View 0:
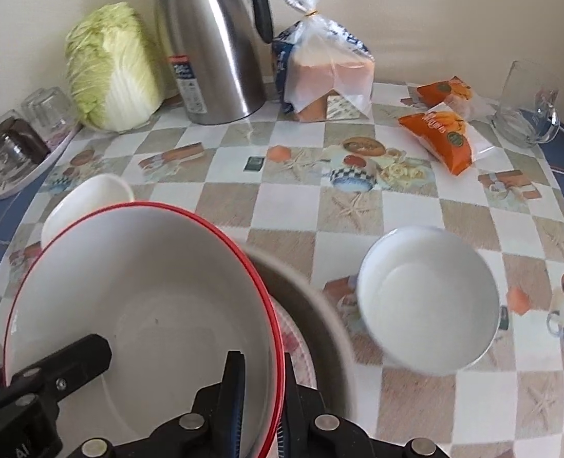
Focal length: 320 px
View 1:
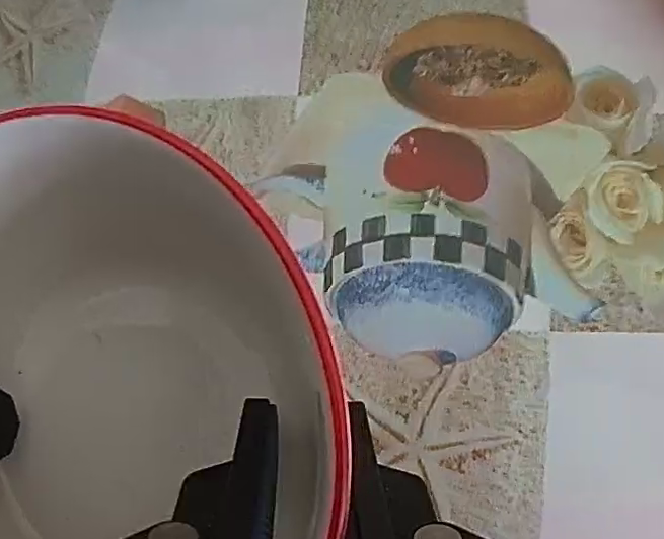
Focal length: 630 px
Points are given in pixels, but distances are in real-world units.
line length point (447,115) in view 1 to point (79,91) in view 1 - 11.2 cm.
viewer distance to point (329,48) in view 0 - 32.7 cm.
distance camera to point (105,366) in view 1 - 14.7 cm.
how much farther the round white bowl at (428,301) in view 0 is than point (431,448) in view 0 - 17.0 cm.
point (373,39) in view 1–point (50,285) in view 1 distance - 11.1 cm.
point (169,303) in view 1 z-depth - 14.5 cm.
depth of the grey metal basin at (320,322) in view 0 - 19.0 cm.
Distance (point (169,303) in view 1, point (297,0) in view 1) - 9.9 cm.
